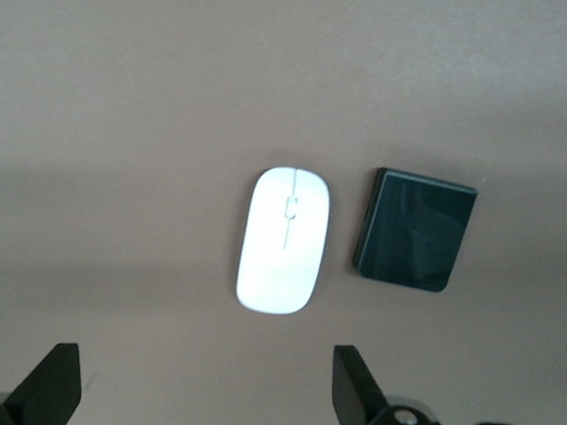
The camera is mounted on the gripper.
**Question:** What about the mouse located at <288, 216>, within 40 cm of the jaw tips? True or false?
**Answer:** True

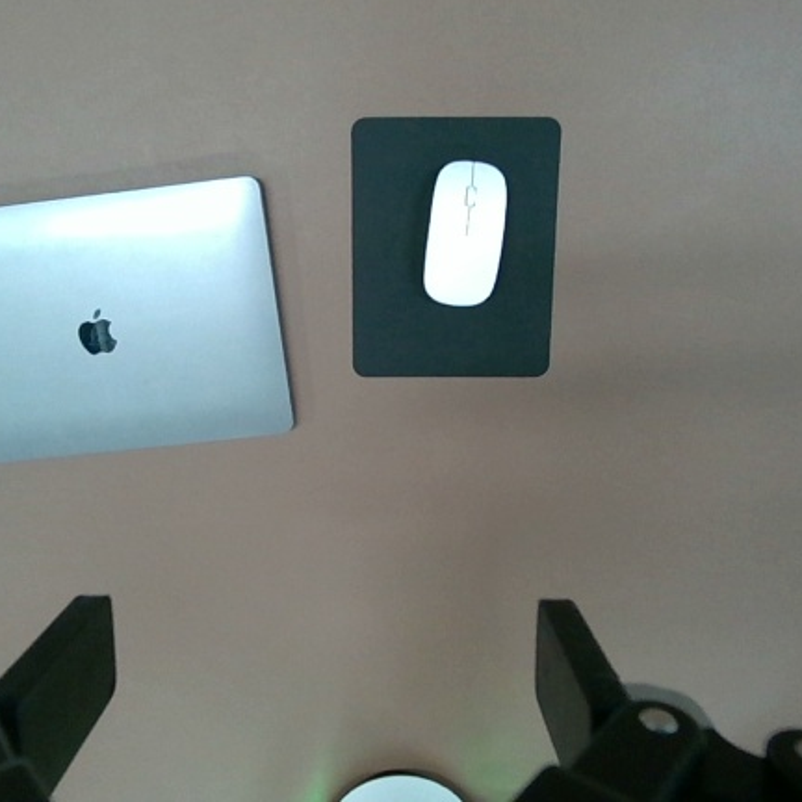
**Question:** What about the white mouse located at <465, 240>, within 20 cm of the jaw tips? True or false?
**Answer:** False

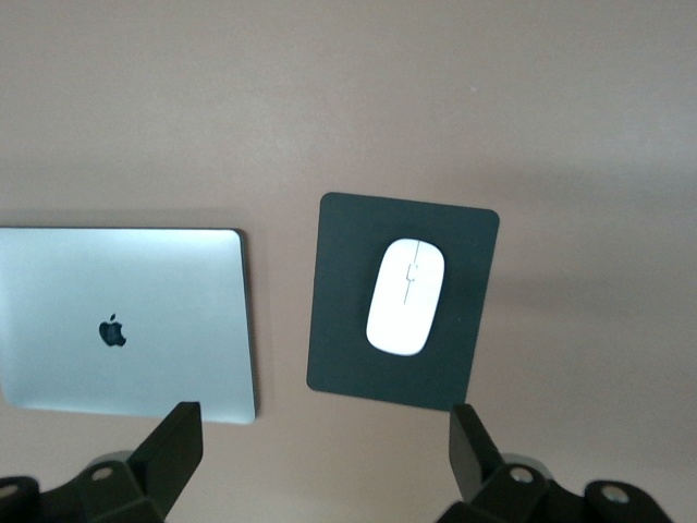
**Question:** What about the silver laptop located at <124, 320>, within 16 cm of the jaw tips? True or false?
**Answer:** False

